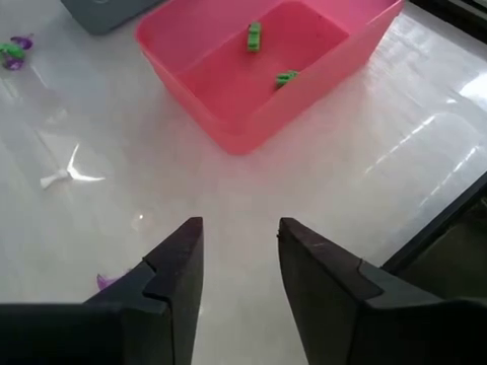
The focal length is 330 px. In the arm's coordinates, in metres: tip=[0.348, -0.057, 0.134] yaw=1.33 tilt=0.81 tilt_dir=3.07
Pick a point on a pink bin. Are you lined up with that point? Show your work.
Pink bin: at (239, 128)
Spot straight below the gripper: (265, 288)
Error right in the picture ~ -0.009 m
Error up in the picture ~ 0.097 m
Picture right, in the arm's axes = (cos(yaw), sin(yaw)) = (cos(1.33), sin(1.33)) = (0.238, 0.971)
Picture up, in the arm's axes = (-sin(yaw), cos(yaw)) = (-0.971, 0.238)
Move = error right * picture right + error up * picture up = -0.009 * (0.238, 0.971) + 0.097 * (-0.971, 0.238) = (-0.096, 0.014) m
Target = tip + move = (0.348, -0.057) + (-0.096, 0.014) = (0.252, -0.043) m
Distance to move = sqrt((-0.096)**2 + 0.014**2) = 0.097 m
Lined up (within 0.02 m)? 0.097 >= 0.02, so no
